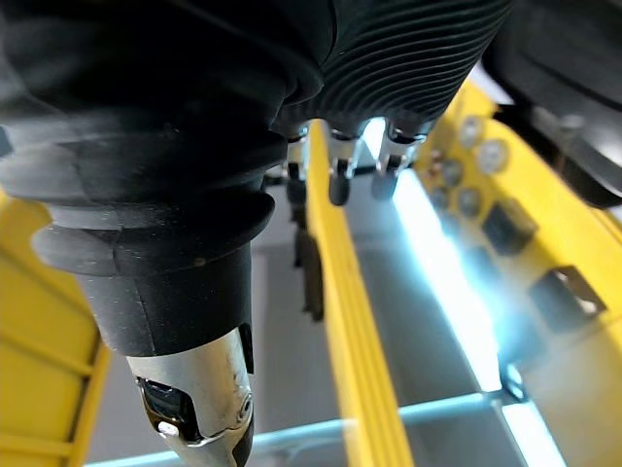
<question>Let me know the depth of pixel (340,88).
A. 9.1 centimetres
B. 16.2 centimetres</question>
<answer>A</answer>
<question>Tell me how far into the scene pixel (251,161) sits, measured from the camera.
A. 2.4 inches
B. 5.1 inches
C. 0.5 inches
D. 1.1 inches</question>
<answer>A</answer>
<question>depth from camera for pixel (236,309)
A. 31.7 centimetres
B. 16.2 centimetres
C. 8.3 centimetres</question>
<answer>C</answer>
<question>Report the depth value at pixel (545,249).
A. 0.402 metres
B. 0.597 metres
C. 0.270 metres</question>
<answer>B</answer>
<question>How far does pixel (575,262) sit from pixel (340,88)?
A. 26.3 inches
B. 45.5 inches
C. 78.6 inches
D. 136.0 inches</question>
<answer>A</answer>
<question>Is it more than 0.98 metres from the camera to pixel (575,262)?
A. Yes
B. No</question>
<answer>B</answer>
